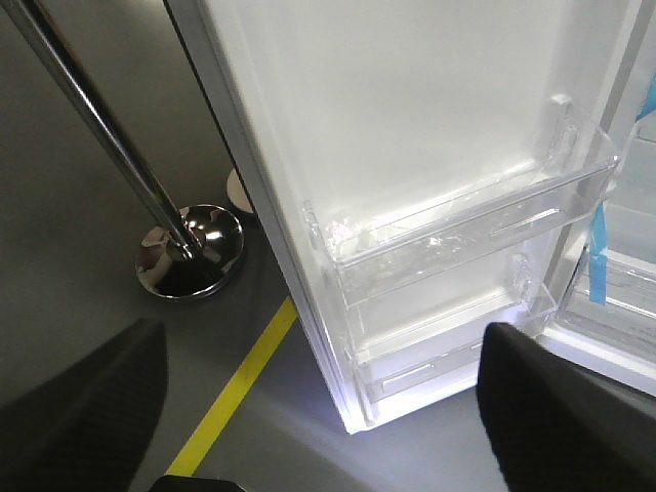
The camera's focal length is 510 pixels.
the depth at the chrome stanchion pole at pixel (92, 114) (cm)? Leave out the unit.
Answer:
96.5
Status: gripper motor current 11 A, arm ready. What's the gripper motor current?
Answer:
The gripper motor current is 11 A.
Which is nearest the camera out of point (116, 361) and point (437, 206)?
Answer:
point (116, 361)
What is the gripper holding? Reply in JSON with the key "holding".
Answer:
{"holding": null}
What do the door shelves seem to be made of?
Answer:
Clear plastic
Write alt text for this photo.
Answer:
An open refrigerator door with clear shelves stands near a shiny metal pole and a yellow floor line.
